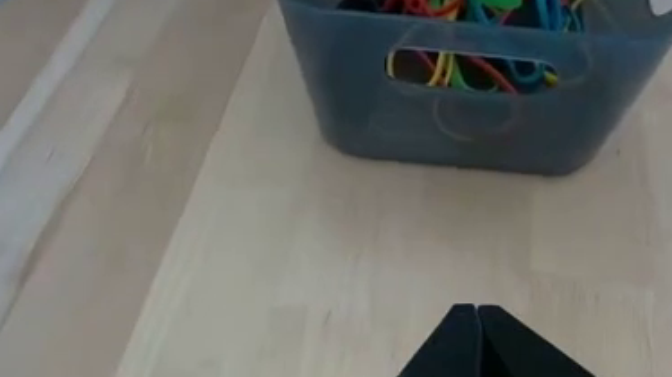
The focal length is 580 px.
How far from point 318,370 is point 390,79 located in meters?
0.104

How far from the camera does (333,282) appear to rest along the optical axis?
219 mm

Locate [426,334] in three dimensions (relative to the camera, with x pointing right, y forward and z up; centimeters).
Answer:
(3.3, 20.4, -5.3)

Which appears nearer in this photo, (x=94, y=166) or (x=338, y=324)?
(x=338, y=324)

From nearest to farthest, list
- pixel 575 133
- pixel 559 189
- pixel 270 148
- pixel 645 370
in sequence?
pixel 645 370
pixel 575 133
pixel 559 189
pixel 270 148

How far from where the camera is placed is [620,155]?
243 mm

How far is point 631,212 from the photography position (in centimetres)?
22.6

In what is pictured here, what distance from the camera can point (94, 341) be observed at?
21.3 centimetres

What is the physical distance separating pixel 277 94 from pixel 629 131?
16.1cm

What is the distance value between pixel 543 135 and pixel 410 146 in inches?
2.06

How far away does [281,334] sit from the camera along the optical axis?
0.208 m

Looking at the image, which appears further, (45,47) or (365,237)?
(45,47)

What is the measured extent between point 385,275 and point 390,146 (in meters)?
0.054

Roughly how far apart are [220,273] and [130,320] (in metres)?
0.035

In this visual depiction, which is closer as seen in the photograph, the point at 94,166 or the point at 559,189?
the point at 559,189

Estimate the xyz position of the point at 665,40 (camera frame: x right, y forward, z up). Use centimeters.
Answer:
(10.1, 17.1, 4.6)

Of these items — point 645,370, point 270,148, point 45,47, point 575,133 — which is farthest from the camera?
point 45,47

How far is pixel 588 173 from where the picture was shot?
23.8cm

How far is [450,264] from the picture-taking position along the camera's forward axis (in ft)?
0.719

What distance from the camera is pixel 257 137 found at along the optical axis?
26.3 cm

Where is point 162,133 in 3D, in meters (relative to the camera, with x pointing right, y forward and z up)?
(-0.075, 0.267, 0.023)

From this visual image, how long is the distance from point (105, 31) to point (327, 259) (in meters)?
0.174

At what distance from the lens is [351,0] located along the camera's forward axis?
0.273 metres
